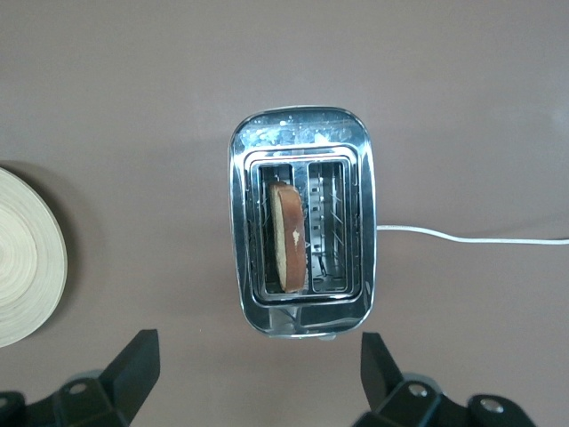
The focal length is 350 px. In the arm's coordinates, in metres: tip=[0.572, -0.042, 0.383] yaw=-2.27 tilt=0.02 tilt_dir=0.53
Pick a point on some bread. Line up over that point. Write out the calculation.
Bread: at (290, 237)
Spot straight below the gripper: (278, 256)
Gap right in the picture: about 0.012 m
Gap up in the picture: about 0.023 m
Picture right, in the arm's axes = (cos(yaw), sin(yaw)) = (cos(-2.27), sin(-2.27)) = (-0.644, -0.765)
Picture up, in the arm's axes = (-sin(yaw), cos(yaw)) = (0.765, -0.644)
Move = gap right * picture right + gap up * picture up = 0.012 * (-0.644, -0.765) + 0.023 * (0.765, -0.644) = (0.010, -0.024) m
Target = tip + move = (0.572, -0.042) + (0.010, -0.024) = (0.582, -0.066) m
Length of the move = sqrt(0.010^2 + (-0.024)^2) = 0.026 m
Lined up already (within 0.02 m)? 0.026 >= 0.02, so no
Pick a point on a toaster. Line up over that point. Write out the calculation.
Toaster: at (302, 223)
Spot straight below the gripper: (278, 256)
Gap right in the picture: about 0.024 m
Gap up in the picture: about 0.036 m
Picture right, in the arm's axes = (cos(yaw), sin(yaw)) = (cos(-2.27), sin(-2.27)) = (-0.644, -0.765)
Picture up, in the arm's axes = (-sin(yaw), cos(yaw)) = (0.765, -0.644)
Move = gap right * picture right + gap up * picture up = 0.024 * (-0.644, -0.765) + 0.036 * (0.765, -0.644) = (0.012, -0.042) m
Target = tip + move = (0.572, -0.042) + (0.012, -0.042) = (0.584, -0.084) m
Length of the move = sqrt(0.012^2 + (-0.042)^2) = 0.044 m
Lined up already (within 0.02 m)? 0.044 >= 0.02, so no
